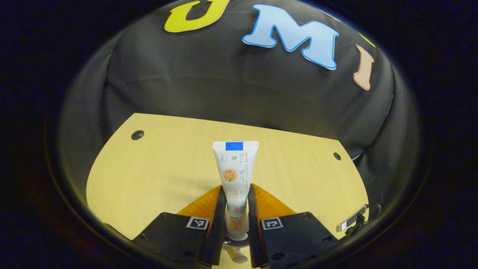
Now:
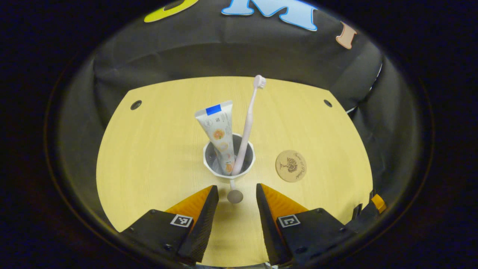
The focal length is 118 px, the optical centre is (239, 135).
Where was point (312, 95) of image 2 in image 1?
[322, 148]
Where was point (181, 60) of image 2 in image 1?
[192, 94]
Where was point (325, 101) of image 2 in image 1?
[334, 154]
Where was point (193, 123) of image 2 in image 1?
[191, 180]
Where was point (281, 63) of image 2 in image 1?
[296, 113]
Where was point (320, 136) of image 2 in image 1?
[322, 201]
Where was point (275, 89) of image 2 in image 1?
[285, 144]
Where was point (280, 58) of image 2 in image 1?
[296, 108]
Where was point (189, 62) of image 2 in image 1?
[200, 99]
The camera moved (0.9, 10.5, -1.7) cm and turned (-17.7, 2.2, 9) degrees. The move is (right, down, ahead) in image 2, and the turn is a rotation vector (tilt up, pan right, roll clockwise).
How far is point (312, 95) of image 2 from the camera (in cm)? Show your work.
Same point in image 1: (322, 148)
Lens distortion: too large to triangulate
Depth by eye ~ 50.7 cm
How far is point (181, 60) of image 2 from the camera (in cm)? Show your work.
Same point in image 1: (192, 94)
Lens distortion: too large to triangulate
Depth by eye ~ 42.2 cm
